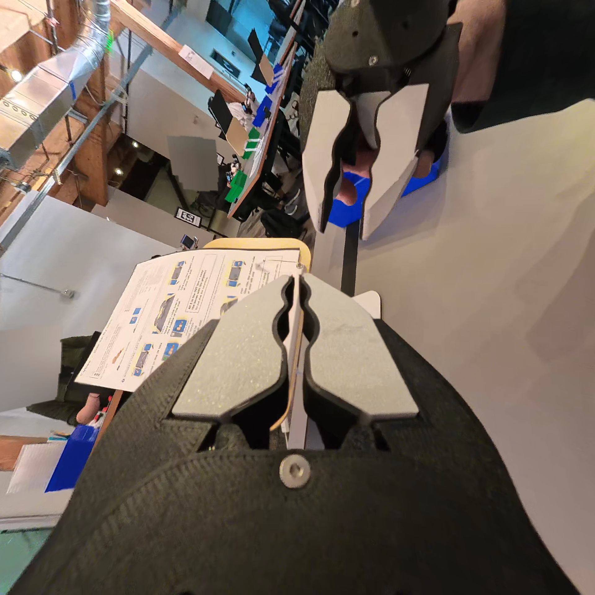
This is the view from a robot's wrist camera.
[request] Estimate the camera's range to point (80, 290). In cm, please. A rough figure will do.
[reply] 368 centimeters
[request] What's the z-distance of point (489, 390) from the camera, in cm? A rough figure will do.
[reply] 30 centimeters
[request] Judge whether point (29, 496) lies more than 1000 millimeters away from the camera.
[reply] yes
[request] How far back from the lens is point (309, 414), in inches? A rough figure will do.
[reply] 3 inches
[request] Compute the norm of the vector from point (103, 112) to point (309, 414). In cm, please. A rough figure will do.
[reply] 620 centimeters
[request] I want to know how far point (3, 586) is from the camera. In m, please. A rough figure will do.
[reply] 2.97 meters
